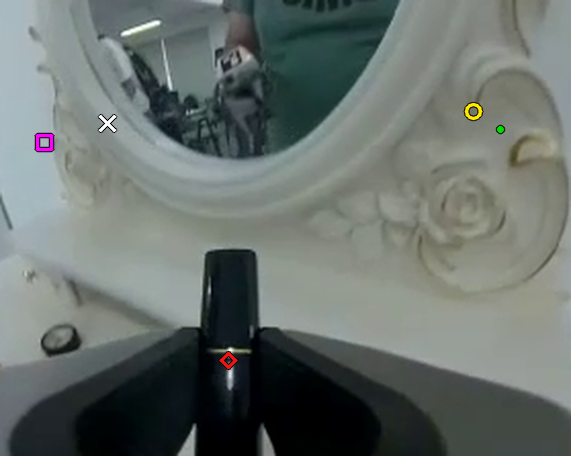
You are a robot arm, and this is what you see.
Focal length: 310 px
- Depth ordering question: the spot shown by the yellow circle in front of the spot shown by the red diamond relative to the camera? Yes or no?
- no
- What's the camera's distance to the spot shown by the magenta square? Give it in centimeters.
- 45.5 cm
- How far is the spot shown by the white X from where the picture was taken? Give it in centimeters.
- 34.0 cm
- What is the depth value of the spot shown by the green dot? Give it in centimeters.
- 18.9 cm
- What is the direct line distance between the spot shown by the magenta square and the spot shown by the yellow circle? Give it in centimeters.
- 64.4 cm
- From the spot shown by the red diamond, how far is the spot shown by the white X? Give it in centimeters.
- 36.1 cm
